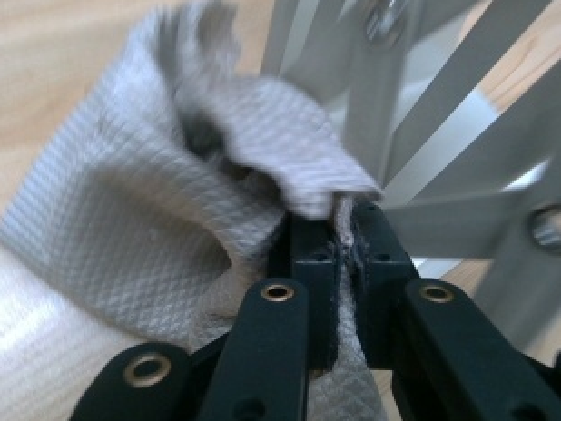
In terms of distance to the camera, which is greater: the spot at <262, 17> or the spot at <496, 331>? the spot at <262, 17>
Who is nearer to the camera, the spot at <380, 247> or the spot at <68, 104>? the spot at <380, 247>
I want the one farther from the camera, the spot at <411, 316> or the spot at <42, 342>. the spot at <42, 342>
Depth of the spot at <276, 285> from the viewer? roughly 7.5 centimeters
